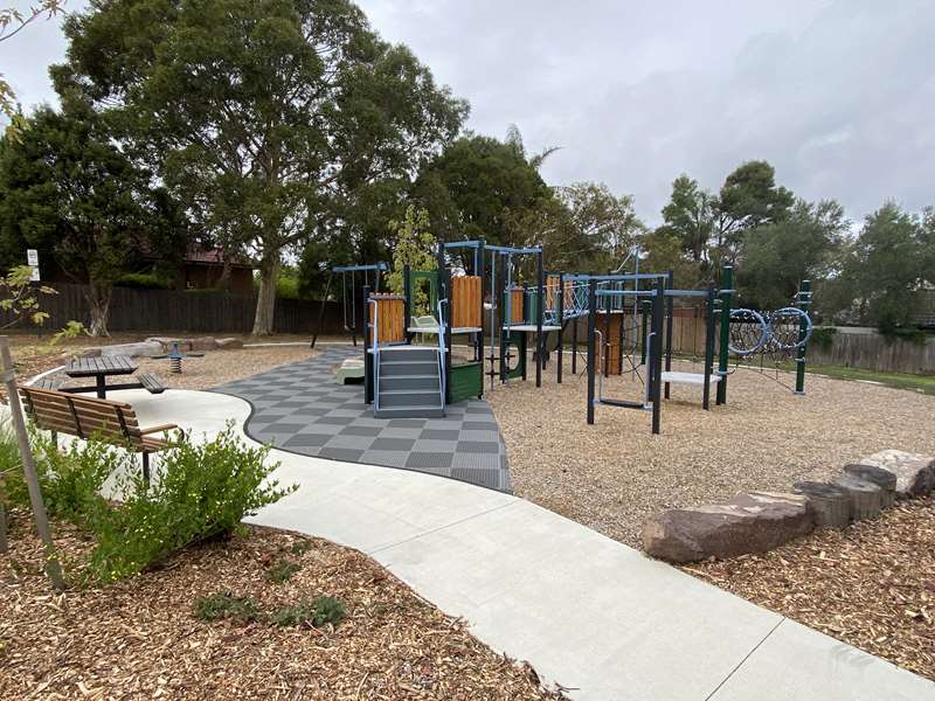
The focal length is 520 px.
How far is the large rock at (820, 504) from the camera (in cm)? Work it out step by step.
Opposite edges: (794, 491), (844, 492)
Real size: about 31.1 cm
Size in the image = sqrt((844 - 794)^2 + (492 - 491)^2) = 50 px
Distance = focal length * real size / size in the image = 520 * 31.1 / 50 = 323.4 cm
